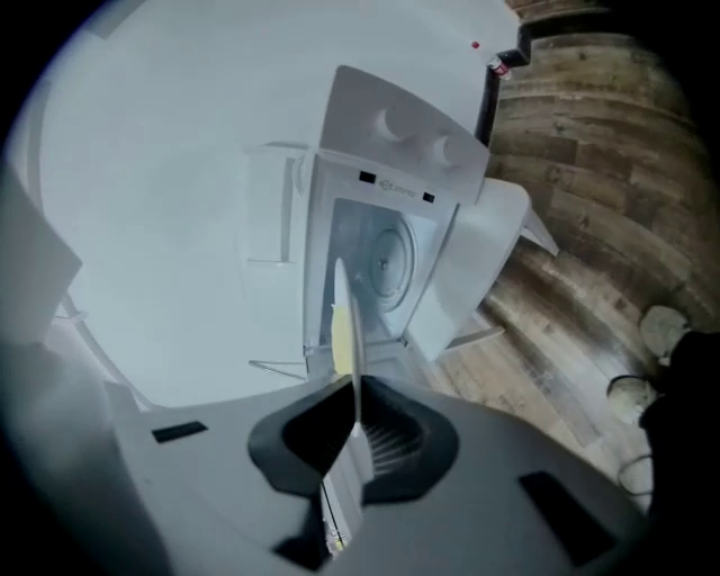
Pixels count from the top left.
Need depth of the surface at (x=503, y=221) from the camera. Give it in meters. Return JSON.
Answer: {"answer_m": 0.203}
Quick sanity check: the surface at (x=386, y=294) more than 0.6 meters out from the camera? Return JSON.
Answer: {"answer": false}
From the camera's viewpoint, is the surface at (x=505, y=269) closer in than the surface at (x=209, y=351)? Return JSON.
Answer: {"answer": true}
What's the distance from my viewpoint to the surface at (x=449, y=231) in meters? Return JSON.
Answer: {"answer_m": 0.294}
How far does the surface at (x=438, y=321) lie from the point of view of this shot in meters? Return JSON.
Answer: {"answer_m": 0.326}
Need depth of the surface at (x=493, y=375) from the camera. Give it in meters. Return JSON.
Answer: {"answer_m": 0.528}
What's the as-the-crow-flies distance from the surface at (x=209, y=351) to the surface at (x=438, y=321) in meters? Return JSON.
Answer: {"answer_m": 0.964}
